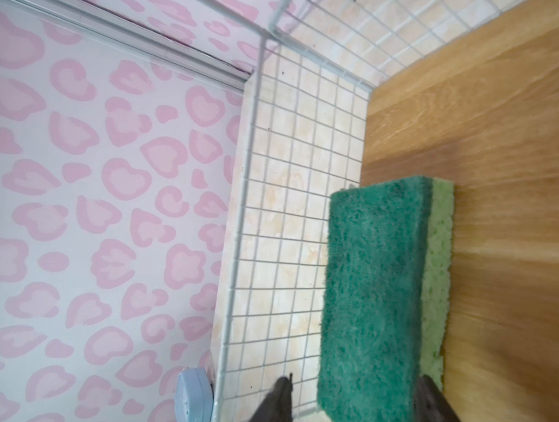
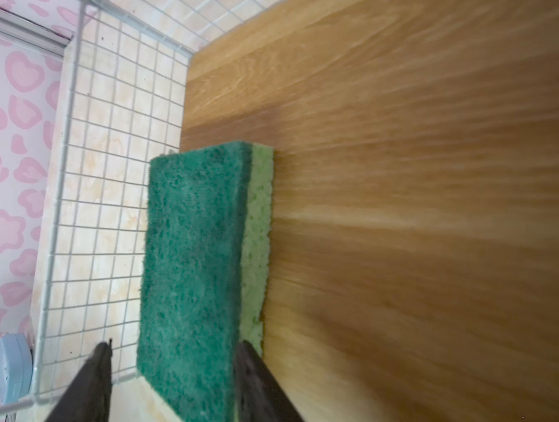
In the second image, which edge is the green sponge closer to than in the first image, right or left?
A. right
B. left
B. left
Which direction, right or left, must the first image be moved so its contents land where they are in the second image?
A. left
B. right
A. left
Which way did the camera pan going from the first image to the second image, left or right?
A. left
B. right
B. right
